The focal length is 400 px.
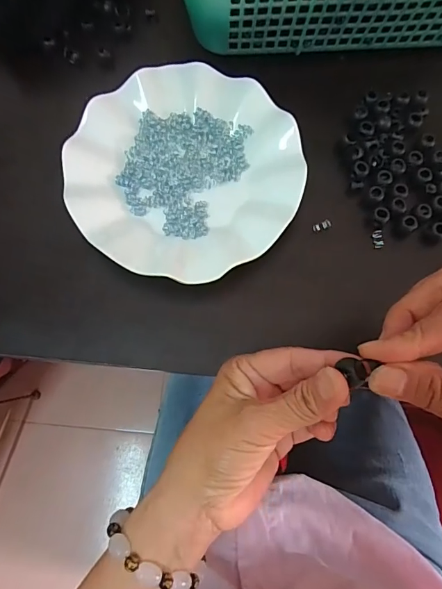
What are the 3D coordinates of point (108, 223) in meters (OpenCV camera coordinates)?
(-0.087, -0.055, 0.311)

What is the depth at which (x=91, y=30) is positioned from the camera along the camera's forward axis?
1.218 feet

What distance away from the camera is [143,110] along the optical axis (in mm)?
340

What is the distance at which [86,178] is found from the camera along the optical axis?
0.32 m

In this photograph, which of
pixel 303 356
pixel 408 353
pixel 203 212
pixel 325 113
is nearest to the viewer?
pixel 408 353

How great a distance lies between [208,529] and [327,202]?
0.843 feet

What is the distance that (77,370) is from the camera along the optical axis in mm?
1001

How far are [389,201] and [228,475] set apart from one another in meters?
0.24

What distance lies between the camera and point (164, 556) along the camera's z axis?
0.22 metres

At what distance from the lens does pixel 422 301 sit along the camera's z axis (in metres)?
0.20

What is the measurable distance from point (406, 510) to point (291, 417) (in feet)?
0.94

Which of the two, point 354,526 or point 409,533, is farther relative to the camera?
point 409,533

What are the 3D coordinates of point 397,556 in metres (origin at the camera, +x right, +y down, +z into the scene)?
(0.139, 0.207, 0.319)

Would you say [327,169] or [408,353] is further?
[327,169]

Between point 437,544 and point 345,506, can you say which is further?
point 437,544

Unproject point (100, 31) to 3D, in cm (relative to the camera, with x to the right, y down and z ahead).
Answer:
(-11.1, -24.3, 37.3)

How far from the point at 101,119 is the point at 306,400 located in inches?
10.86

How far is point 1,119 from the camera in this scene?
0.37 metres

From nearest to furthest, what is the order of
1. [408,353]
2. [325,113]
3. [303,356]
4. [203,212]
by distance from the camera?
[408,353] < [303,356] < [203,212] < [325,113]

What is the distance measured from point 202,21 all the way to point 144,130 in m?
0.10

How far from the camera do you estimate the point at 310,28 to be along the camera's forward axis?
0.34 metres

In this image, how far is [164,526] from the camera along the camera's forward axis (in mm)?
217

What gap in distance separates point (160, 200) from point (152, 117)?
0.250 ft
